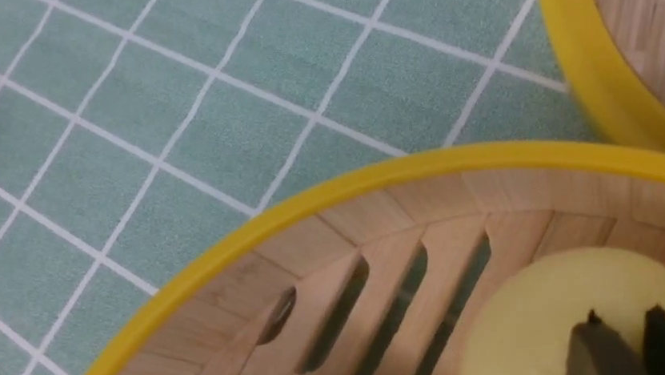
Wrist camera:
* **the surface at (490, 204) vs the surface at (380, 115) farther:** surface at (380, 115)
* **the surface at (101, 12) or the surface at (416, 216) farther away:** surface at (101, 12)
* **the surface at (446, 174) depth estimate (millimeters):** 161
* **the surface at (432, 161) distance to camera (millimeters):** 160
